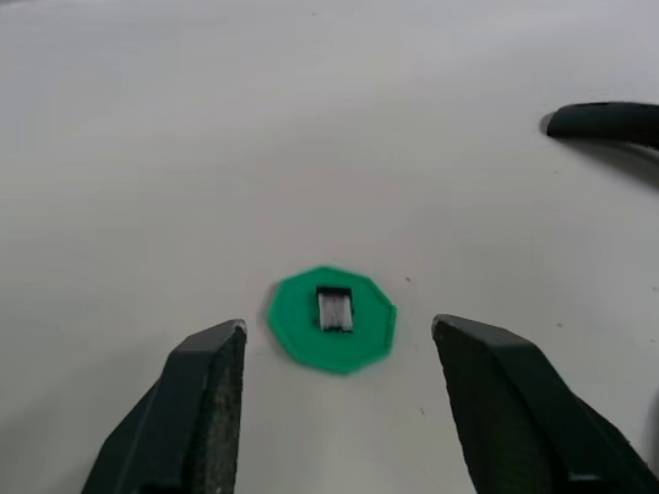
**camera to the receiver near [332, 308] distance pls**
around 0.19 meters

